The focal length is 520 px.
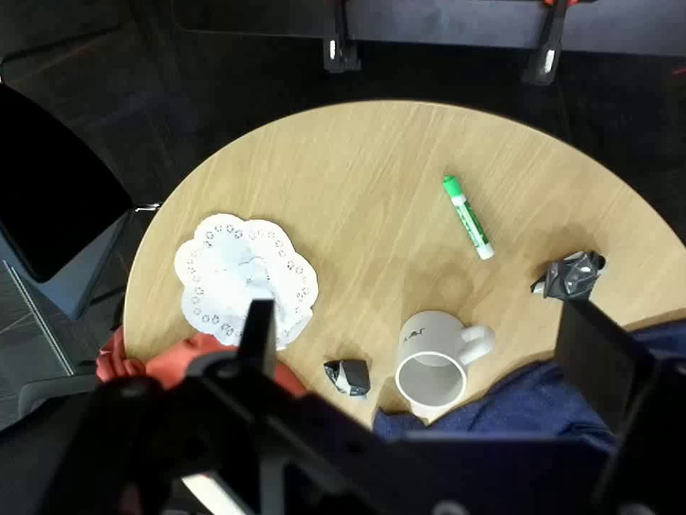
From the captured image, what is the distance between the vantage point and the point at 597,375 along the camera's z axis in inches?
5.50

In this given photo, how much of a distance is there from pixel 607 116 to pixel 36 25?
1.535 metres

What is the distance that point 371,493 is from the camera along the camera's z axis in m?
0.073

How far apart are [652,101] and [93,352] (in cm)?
187.4

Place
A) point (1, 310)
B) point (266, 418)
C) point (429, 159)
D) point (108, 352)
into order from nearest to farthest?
point (266, 418), point (429, 159), point (108, 352), point (1, 310)

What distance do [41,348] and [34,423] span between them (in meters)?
0.885

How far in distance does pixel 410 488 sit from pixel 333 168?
25.01 inches

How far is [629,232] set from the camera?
0.668 m

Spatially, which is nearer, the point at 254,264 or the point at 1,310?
the point at 254,264

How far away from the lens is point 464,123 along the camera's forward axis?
0.644 metres

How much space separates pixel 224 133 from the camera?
1474mm

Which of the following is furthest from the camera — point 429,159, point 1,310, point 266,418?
point 1,310

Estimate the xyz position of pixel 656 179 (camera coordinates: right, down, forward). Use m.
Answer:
(0.760, -0.191, 1.320)

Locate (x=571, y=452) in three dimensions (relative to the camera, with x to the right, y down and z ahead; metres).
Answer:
(0.040, 0.034, 0.095)

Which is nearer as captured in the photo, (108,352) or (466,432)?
(466,432)

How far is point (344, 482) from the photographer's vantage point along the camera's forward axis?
7.8cm

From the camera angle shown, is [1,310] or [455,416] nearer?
[455,416]

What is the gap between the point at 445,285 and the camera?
732mm

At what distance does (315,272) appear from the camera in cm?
75.8

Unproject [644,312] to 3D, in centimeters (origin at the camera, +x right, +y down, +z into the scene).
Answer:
(39.1, 7.1, 70.5)

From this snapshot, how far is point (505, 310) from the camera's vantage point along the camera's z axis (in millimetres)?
735

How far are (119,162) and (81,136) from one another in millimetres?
138

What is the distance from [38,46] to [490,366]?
1.334m
